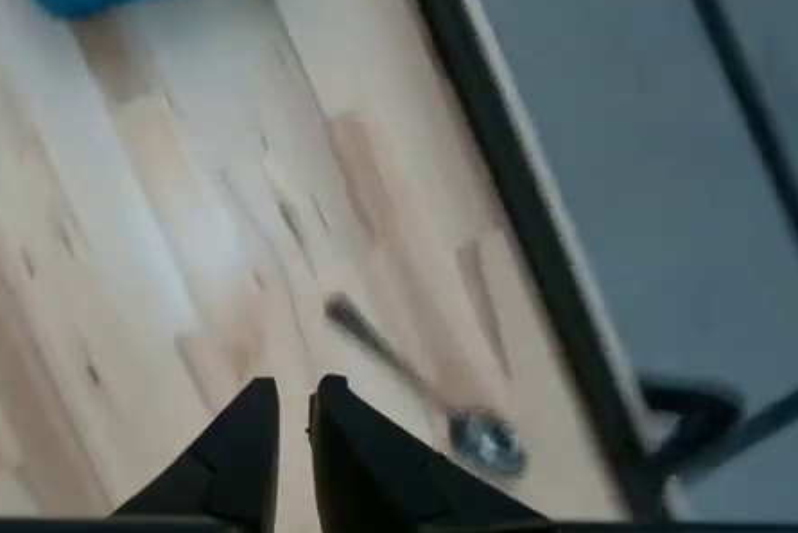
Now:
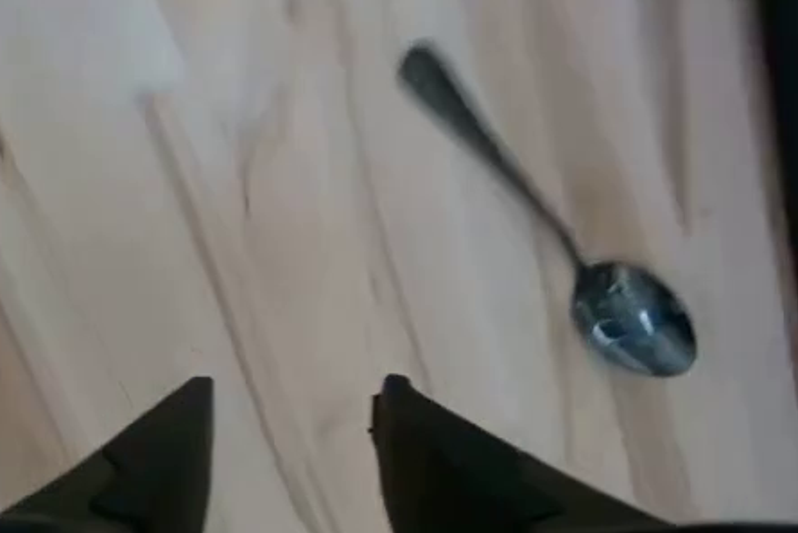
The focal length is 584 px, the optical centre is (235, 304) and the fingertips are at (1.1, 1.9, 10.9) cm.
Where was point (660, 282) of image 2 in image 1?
[500, 421]
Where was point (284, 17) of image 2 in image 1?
[256, 285]
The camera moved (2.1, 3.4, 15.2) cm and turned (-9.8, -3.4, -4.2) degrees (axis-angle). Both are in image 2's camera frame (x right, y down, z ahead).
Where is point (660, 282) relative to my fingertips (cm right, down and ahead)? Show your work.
Same point in image 1: (500, 421)
Lens distortion: small
Without the rotation = (500, 421) rotated by (9.8, 3.4, 4.2) degrees = (531, 342)
Shift in x = 531 − 660 = -129 px
Pixels from centre = 531 − 235 = 296 px
Depth = (focal length × move right − pixels from centre × move ahead) / shift = (584 × 2.1 − 296 × 15.2) / (-129) = (1226.4 − 4499.2) / (-129) = -3272.8 / (-129) = 25.4 cm
Right of the camera ≈ 18.8 cm
Down from the camera ≈ -1.0 cm
From the fingertips = (right, down, depth) − fingertips = (18.8, -1.0, 25.4) − (1.1, 1.9, 10.9) = (17.7, -2.9, 14.5) cm
Is that point where the fingertips would close? no
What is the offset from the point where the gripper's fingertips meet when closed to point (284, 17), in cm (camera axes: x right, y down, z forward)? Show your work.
Same point in image 1: (256, 285)
Lens distortion: small
Without the rotation = (256, 285) rotated by (9.8, 3.4, 4.2) degrees = (297, 186)
Shift in y = 186 − 17 = 169 px
Pixels from centre = 186 − 304 = -118 px
Depth = (focal length × move down − pixels from centre × move ahead) / shift = (584 × 3.4 − (-118) × 15.2) / 169 = (1985.6 − (-1793.6)) / 169 = 3779.2 / 169 = 22.4 cm
Right of the camera = (x − centre x) × depth / focal length = (284 − 235) × 22.4 / 584 = 1.9 cm
Down from the camera = (y − centre y) × depth / focal length = (17 − 304) × 22.4 / 584 = -11.0 cm
From the fingertips = (right, down, depth) − fingertips = (1.9, -11.0, 22.4) − (1.1, 1.9, 10.9) = (0.8, -12.9, 11.5) cm
Is that point where the fingertips would close? no
